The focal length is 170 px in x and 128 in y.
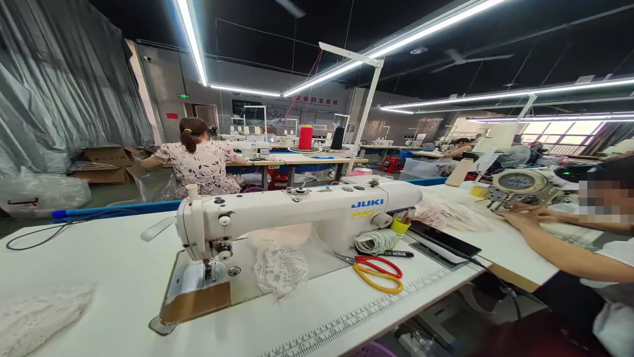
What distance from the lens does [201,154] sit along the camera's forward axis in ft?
2.970

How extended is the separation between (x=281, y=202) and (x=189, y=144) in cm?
98.6

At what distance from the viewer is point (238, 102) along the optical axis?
5049 mm

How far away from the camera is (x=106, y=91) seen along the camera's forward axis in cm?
198.1

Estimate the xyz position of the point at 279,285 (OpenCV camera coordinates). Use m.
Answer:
(-0.072, 0.270, 0.308)

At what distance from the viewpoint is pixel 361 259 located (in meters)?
0.419

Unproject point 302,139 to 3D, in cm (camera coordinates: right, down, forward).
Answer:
(-5.3, -18.1, 57.3)

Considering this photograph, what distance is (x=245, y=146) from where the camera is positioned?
4.773 feet

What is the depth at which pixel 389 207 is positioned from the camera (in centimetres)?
48.8

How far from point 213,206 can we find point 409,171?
13.739ft

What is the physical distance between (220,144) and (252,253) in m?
0.959

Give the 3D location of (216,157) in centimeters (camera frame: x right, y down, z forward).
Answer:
(-64.6, -17.6, 96.9)

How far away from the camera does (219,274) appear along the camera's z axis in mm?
311

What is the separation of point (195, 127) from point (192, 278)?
43.41 inches

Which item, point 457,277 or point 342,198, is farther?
point 457,277

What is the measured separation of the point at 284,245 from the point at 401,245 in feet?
1.107

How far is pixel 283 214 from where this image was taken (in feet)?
0.895

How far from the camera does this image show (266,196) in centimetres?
28.9

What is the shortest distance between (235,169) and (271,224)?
59.50 inches
